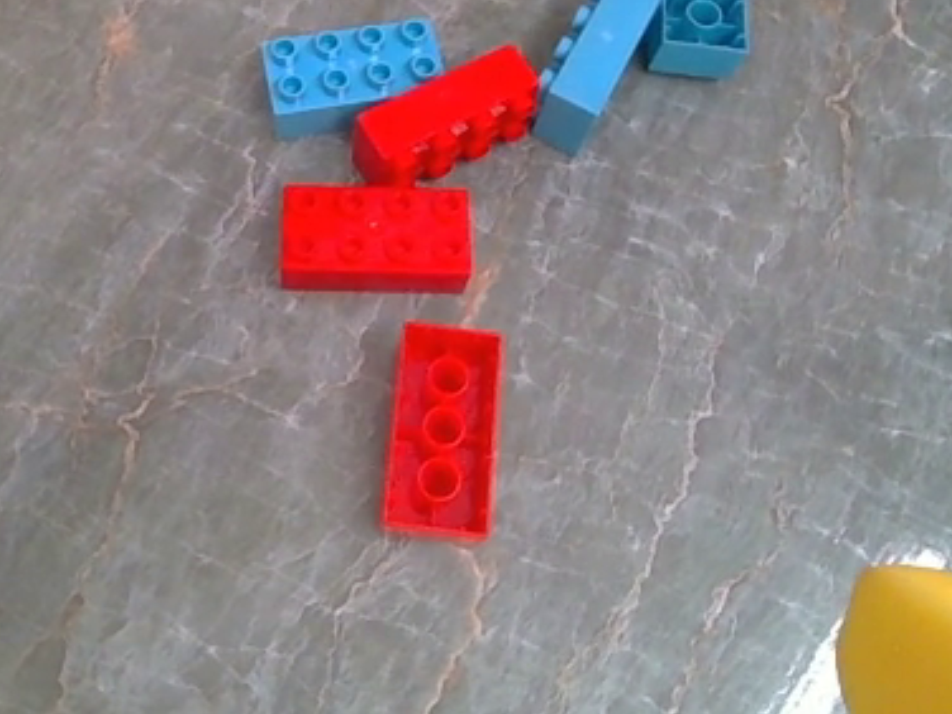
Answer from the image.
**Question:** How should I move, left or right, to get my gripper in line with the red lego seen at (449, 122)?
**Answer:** right

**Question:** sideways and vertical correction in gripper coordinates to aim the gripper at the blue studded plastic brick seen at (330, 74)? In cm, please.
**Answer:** left: 0.6 / down: 3.0

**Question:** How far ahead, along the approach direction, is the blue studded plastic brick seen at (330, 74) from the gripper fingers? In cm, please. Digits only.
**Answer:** 27.9

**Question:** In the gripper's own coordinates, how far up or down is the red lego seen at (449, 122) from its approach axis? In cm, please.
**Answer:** down: 4.0

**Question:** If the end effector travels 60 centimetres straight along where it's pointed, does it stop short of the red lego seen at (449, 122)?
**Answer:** No.

